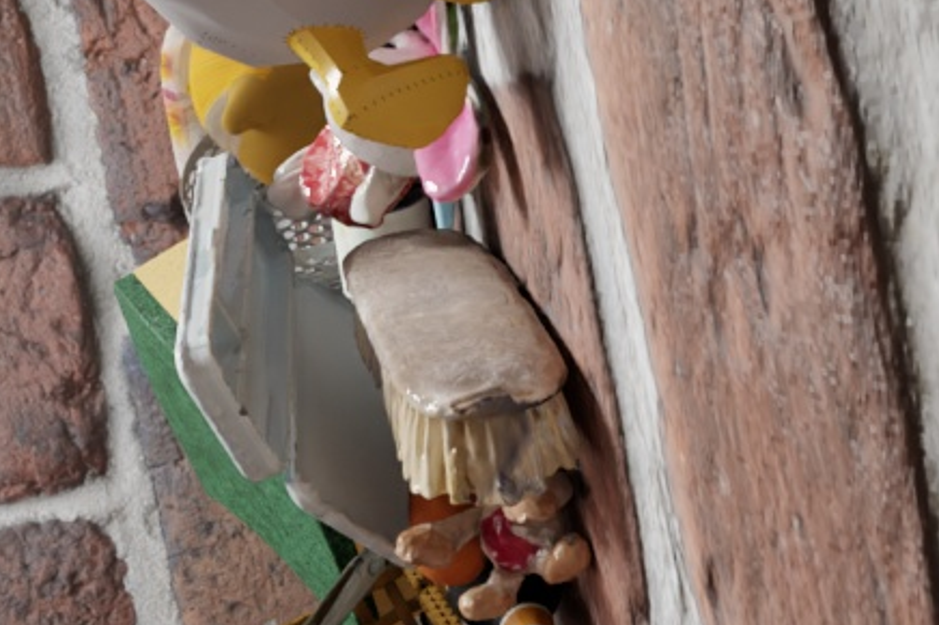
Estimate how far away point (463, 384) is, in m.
0.935
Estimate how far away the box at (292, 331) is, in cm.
105.6
